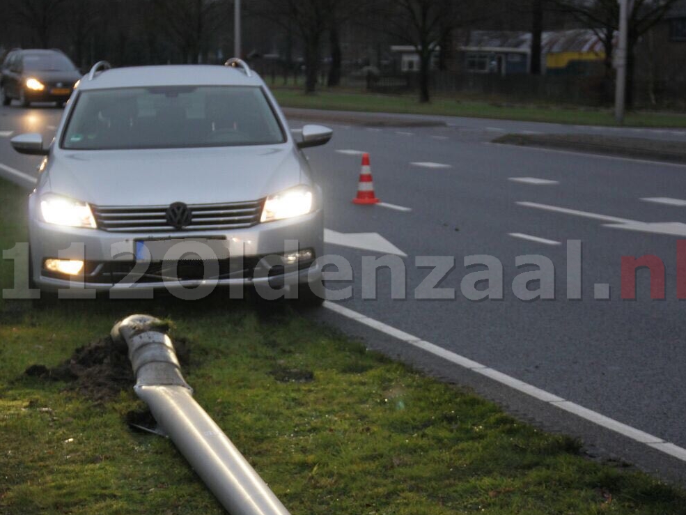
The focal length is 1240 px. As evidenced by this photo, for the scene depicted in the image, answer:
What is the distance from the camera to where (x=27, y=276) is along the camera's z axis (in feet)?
29.5

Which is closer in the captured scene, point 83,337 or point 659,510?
point 659,510

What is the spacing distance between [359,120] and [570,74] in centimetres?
2634

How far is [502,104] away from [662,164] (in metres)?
31.5

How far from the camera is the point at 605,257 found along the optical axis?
1029 cm

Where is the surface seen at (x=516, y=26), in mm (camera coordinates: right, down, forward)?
(9917, -13181, 70903)

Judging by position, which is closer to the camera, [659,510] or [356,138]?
[659,510]

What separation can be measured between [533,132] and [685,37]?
47.4 meters

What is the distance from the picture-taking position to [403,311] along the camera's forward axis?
8230mm

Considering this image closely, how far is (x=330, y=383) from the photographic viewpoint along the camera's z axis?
6.09 meters

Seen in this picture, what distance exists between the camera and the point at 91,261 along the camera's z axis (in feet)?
24.6

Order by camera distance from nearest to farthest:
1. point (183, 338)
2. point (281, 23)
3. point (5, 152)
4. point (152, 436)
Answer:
point (152, 436)
point (183, 338)
point (5, 152)
point (281, 23)

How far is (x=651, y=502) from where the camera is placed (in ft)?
14.3

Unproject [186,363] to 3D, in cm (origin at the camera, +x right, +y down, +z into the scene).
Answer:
(-81, 55, 639)

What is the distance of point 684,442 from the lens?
5287 mm

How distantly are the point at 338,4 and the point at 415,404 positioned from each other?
187 ft

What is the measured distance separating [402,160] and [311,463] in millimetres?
15275

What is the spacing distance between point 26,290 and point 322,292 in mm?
2100

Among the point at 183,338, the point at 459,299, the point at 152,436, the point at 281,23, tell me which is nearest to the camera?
the point at 152,436

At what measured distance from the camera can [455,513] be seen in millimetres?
4247

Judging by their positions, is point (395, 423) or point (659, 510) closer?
point (659, 510)

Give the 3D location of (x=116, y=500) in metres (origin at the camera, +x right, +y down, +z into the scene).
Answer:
(-0.82, 0.88, 4.45)

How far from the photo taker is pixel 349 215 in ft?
43.0
